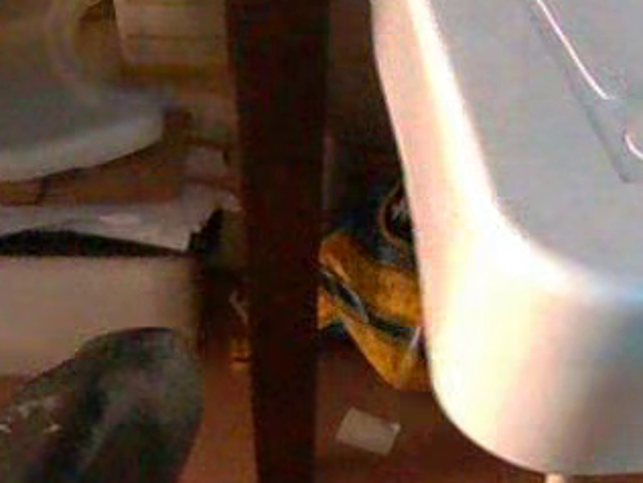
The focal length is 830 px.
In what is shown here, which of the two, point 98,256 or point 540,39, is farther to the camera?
point 98,256

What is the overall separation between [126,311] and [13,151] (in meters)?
0.20

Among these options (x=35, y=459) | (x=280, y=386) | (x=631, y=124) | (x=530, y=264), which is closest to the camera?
(x=35, y=459)

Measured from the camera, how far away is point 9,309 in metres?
0.92

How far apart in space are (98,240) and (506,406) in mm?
785

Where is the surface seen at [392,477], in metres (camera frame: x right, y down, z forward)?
(0.078, 0.262, 0.885)

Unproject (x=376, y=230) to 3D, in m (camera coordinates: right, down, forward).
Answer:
(0.062, -0.011, 0.925)

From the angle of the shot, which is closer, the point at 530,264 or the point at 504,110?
the point at 530,264

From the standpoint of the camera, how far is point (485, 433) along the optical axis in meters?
0.15

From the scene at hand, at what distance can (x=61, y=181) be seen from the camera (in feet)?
2.95

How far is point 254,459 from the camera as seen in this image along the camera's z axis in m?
0.90

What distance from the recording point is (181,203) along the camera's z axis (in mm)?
884

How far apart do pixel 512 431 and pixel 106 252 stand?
77.7cm

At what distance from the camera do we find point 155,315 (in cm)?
91.7

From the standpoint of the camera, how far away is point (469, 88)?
0.18 m

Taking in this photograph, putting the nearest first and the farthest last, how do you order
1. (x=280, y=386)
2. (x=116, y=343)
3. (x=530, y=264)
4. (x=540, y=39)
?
(x=116, y=343) < (x=530, y=264) < (x=540, y=39) < (x=280, y=386)

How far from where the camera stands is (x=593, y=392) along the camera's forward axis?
0.13 meters

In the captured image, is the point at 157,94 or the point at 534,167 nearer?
the point at 534,167

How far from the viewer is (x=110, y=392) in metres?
0.08

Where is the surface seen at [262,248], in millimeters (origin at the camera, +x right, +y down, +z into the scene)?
(-46, 7, 667)

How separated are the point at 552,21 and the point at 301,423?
2.070 feet

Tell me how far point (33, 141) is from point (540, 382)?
850 millimetres
